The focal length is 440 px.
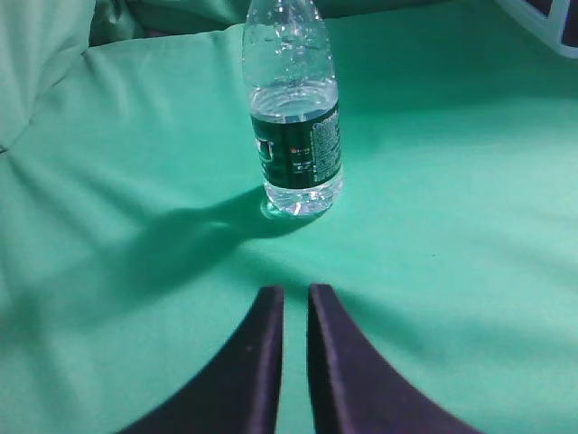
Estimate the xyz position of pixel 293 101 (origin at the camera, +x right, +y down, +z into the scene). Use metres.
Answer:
(0.001, -0.061, 0.263)

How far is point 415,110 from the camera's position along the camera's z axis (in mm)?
427

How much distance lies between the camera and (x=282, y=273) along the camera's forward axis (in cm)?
28.4

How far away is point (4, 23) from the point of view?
442 millimetres

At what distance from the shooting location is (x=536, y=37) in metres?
0.521

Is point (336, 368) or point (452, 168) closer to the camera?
point (336, 368)

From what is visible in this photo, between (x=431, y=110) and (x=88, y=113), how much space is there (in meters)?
0.360

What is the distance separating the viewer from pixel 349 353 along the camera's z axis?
0.083 m

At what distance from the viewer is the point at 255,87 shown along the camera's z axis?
269 millimetres

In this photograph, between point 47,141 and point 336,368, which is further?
point 47,141

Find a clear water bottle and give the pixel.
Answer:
[295,108]

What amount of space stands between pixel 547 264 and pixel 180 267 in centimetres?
23.0

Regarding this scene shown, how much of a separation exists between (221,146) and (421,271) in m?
0.221

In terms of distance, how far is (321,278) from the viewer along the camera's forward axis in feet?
0.907

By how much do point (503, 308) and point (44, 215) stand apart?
33.7 cm

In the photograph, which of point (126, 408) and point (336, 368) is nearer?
point (336, 368)

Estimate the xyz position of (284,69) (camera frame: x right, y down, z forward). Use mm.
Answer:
(-4, -79, 258)

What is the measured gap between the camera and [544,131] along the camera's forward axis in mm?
375
